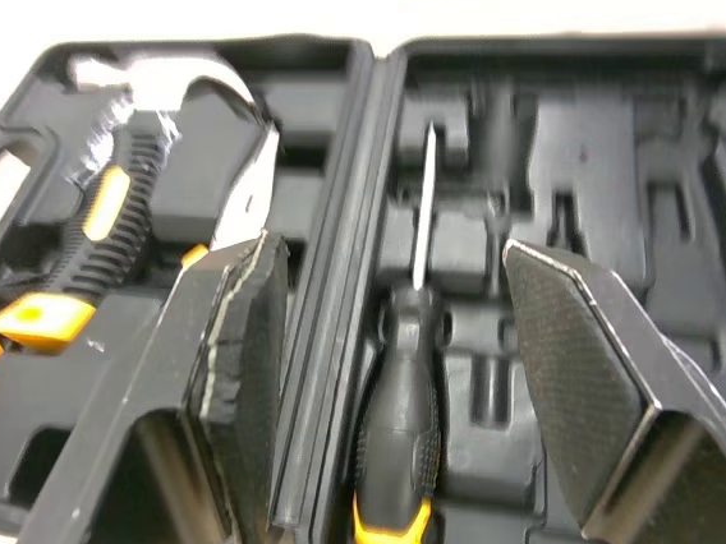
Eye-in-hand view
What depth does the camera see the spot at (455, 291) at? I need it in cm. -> 18.5 centimetres from the camera.
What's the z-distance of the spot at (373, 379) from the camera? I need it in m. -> It's 0.171 metres away.
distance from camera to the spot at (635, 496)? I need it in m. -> It's about 0.061 metres away.
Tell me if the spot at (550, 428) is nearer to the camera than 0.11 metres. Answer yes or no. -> Yes
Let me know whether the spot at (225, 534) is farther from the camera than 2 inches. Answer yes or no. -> Yes
